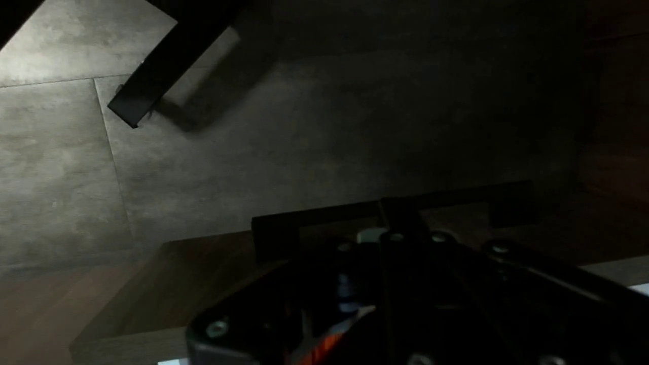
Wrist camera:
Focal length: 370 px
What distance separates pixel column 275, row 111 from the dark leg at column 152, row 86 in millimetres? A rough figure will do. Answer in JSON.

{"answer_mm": 315}

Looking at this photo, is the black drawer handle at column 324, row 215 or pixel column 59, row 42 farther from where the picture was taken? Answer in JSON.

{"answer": "pixel column 59, row 42"}

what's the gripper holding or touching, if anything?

it looks to be right at the black bar handle on the wooden piece.

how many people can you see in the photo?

none, zero people

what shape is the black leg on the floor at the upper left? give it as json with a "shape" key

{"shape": "long straight bar with a squared-off end"}

